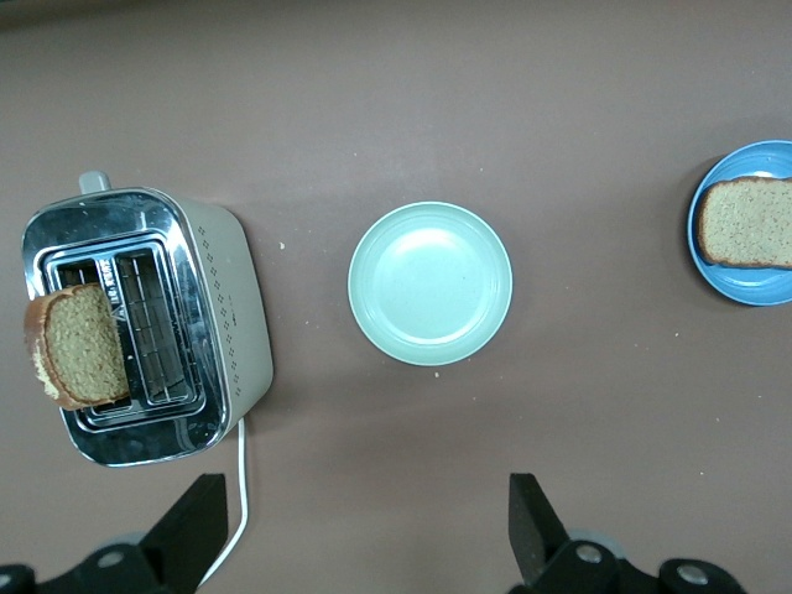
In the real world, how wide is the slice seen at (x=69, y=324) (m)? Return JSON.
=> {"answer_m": 0.073}
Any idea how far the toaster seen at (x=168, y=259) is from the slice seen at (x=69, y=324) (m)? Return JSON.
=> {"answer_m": 0.096}
